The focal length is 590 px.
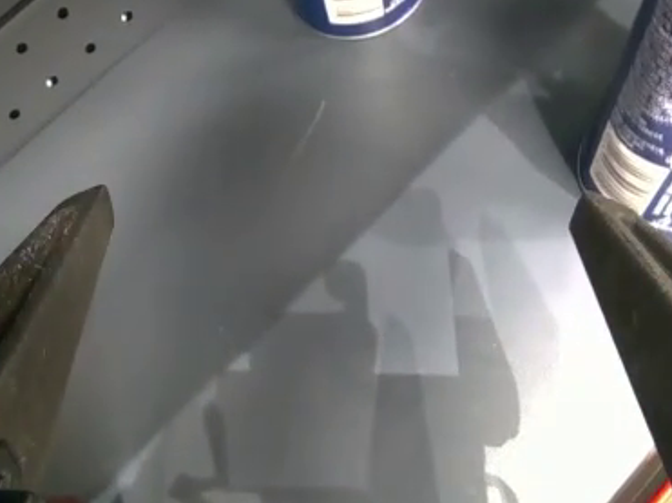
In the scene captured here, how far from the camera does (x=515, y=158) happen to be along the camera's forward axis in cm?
24.1

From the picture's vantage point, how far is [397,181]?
244 millimetres

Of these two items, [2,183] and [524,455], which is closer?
[524,455]

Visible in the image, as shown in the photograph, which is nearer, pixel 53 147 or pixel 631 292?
pixel 631 292

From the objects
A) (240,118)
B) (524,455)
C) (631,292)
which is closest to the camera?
(631,292)

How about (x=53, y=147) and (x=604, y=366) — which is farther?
(x=53, y=147)

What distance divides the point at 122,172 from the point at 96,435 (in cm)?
11.5

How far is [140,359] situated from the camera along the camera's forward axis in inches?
9.04

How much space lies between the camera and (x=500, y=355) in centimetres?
21.2

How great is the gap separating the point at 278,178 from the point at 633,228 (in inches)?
6.46

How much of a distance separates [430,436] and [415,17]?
18.5 cm

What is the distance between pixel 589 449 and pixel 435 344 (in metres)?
0.058

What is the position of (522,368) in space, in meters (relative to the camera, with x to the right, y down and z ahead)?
(0.063, 0.040, 0.209)

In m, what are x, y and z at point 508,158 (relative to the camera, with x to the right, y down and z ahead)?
(0.067, -0.037, 0.241)

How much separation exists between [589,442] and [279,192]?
0.475 feet

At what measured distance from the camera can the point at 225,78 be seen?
10.97 inches

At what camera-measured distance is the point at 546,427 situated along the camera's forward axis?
20.1cm

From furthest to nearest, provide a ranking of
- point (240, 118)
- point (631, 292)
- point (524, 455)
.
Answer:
1. point (240, 118)
2. point (524, 455)
3. point (631, 292)

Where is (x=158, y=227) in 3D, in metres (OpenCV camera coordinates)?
(-0.076, -0.011, 0.252)

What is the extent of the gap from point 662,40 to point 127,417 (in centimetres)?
20.9

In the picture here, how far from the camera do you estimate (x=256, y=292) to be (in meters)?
0.234

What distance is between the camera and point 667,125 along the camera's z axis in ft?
0.569

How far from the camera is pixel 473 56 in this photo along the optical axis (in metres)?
0.263
